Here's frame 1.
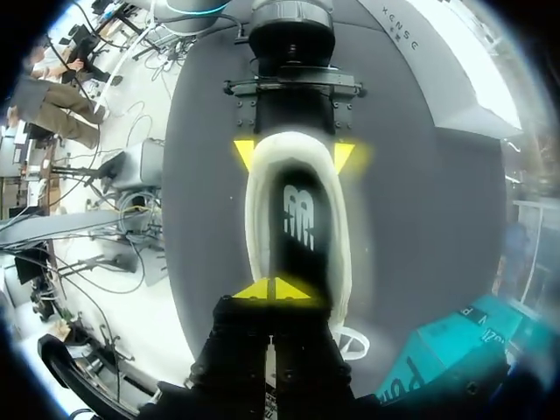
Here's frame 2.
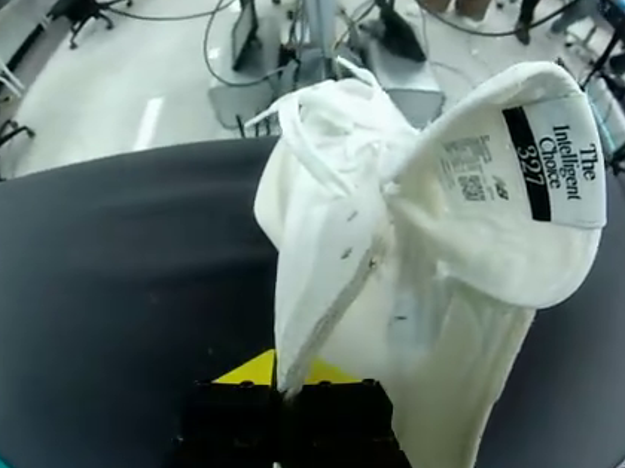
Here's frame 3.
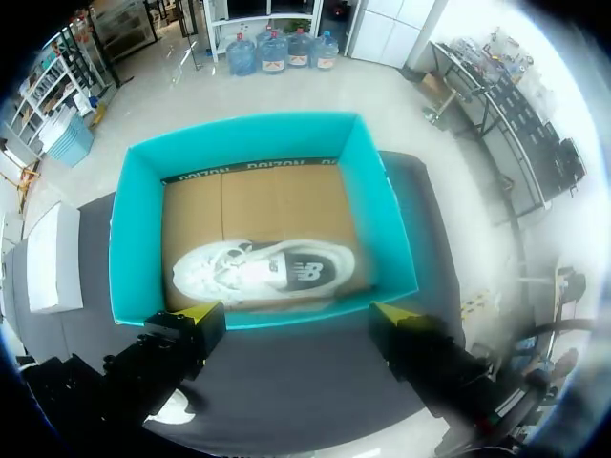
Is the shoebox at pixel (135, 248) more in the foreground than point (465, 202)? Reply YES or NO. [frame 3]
YES.
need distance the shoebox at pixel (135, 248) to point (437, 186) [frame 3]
The direct distance between the shoebox at pixel (135, 248) and point (437, 186) works out to 186.7 centimetres.
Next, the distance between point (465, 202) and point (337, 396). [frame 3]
Going straight from point (465, 202) to point (337, 396) covers 190.1 centimetres.
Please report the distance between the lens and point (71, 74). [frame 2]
The range from the camera to point (71, 74) is 154.3 centimetres.
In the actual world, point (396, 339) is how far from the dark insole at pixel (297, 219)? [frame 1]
In the real scene, point (396, 339) and the dark insole at pixel (297, 219) are separated by 28.3 centimetres, point to point.
